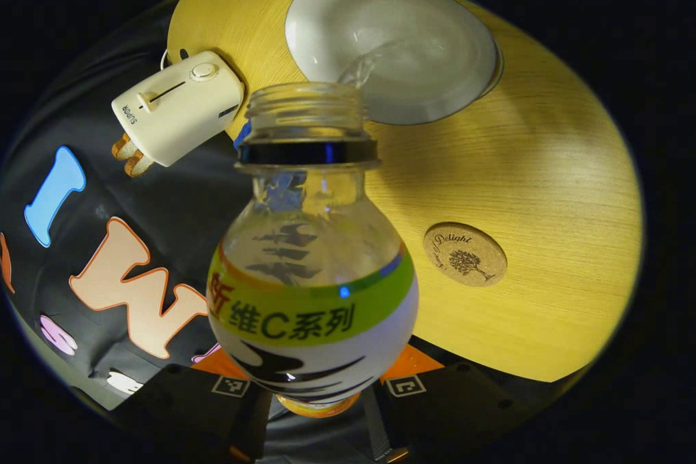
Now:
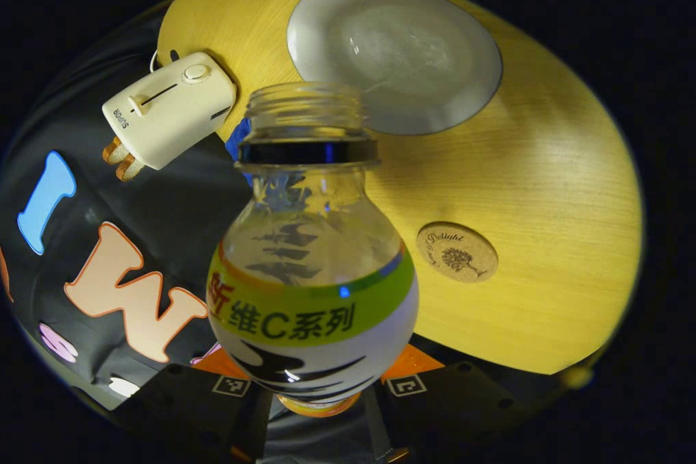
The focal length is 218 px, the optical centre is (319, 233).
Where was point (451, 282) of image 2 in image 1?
[457, 285]
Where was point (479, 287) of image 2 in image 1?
[486, 291]
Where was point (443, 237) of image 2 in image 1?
[450, 238]
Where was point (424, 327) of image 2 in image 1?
[428, 332]
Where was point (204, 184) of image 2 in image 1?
[213, 182]
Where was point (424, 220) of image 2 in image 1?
[431, 220]
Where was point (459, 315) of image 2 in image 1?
[465, 320]
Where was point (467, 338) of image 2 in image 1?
[472, 344]
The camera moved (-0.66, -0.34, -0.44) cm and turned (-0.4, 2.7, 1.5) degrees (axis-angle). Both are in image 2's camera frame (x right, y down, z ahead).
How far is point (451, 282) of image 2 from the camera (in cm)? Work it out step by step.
Match in image 1: (457, 285)
Lens distortion: too large to triangulate
Estimated depth ≈ 23.9 cm
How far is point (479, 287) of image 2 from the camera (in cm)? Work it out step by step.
Match in image 1: (486, 291)
Lens distortion: too large to triangulate
Estimated depth ≈ 20.6 cm
